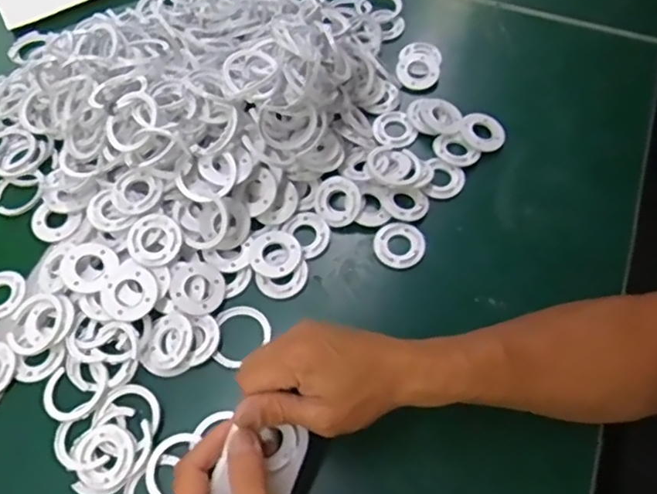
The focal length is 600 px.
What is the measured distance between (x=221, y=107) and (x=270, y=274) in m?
0.15

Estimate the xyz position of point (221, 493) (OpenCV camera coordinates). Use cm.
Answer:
(-6.8, 15.7, 39.2)

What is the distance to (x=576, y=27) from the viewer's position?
64.0cm

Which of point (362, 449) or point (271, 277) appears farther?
point (271, 277)

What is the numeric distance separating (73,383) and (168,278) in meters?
0.11

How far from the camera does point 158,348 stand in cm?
49.4

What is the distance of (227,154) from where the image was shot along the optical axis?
0.51 m

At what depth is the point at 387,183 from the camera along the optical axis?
1.759ft

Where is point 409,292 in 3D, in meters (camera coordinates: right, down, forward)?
(0.069, 0.039, 0.509)

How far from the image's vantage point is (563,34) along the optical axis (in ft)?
2.14

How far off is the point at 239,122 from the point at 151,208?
10.5 centimetres

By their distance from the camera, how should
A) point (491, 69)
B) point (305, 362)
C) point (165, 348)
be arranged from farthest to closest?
point (491, 69), point (165, 348), point (305, 362)

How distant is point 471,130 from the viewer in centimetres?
57.0

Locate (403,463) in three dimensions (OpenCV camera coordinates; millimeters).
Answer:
(56, 160, 446)

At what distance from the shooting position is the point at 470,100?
59.1cm

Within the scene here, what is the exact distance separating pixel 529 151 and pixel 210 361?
360 millimetres

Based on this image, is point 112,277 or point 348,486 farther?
point 112,277

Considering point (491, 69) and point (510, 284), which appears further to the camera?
point (491, 69)

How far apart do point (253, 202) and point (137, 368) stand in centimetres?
17.0

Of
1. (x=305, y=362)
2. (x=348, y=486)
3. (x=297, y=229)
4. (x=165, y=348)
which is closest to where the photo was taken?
(x=305, y=362)

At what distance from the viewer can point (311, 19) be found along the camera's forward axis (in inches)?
21.98

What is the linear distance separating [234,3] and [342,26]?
5.68 inches

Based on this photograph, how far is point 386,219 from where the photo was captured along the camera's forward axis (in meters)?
0.54
